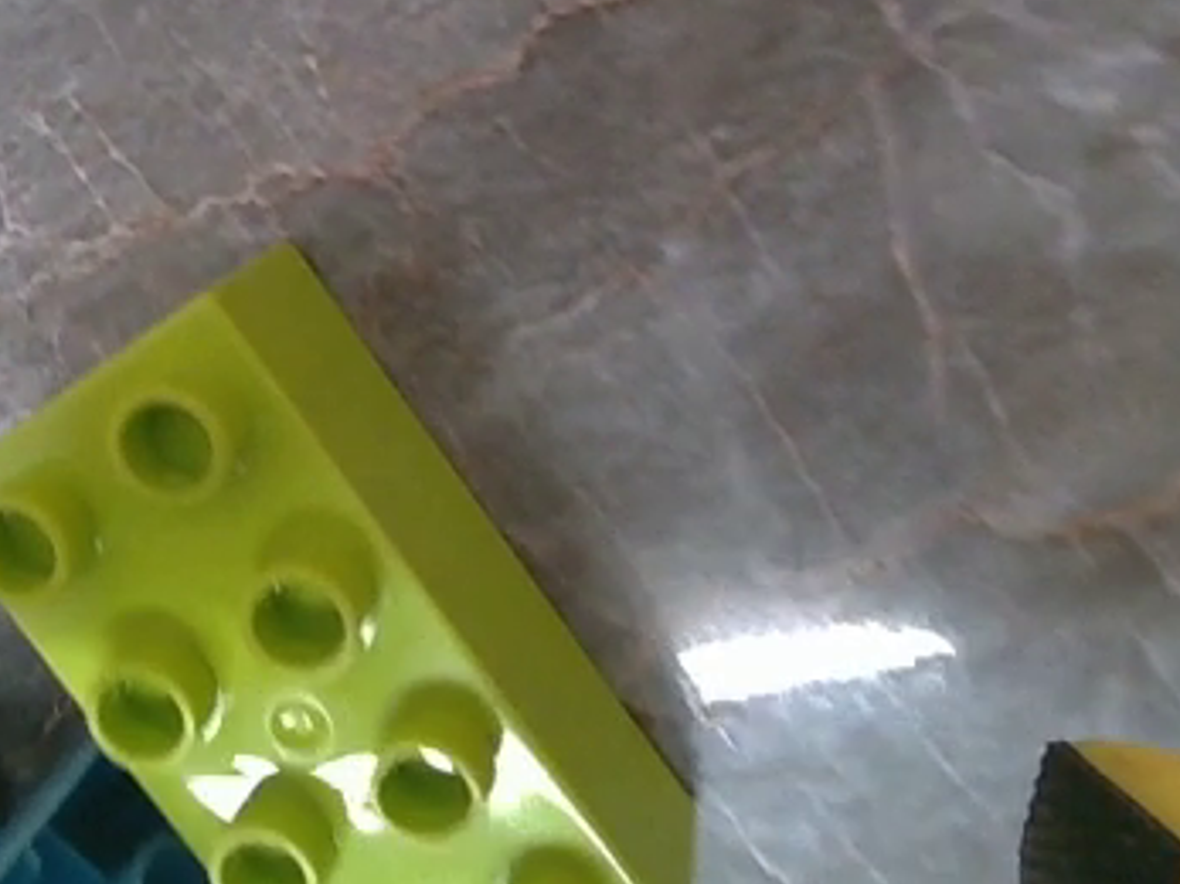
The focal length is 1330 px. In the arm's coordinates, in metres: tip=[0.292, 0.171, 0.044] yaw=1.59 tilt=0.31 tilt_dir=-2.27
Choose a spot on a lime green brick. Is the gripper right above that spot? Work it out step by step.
Lime green brick: at (229, 535)
Going straight down, the gripper lands at: (494, 743)
Offset right in the picture ~ -0.021 m
Offset up in the picture ~ 0.015 m
Picture right, in the arm's axes = (cos(yaw), sin(yaw)) = (cos(1.59), sin(1.59)) = (-0.019, 1.000)
Picture up, in the arm's axes = (-sin(yaw), cos(yaw)) = (-1.000, -0.019)
Move = offset right * picture right + offset up * picture up = -0.021 * (-0.019, 1.000) + 0.015 * (-1.000, -0.019) = (-0.015, -0.021) m
Goal = tip + move = (0.292, 0.171) + (-0.015, -0.021) = (0.277, 0.150) m
Distance to move = sqrt((-0.015)**2 + (-0.021)**2) = 0.026 m
Lined up (within 0.02 m)? 0.026 >= 0.02, so no
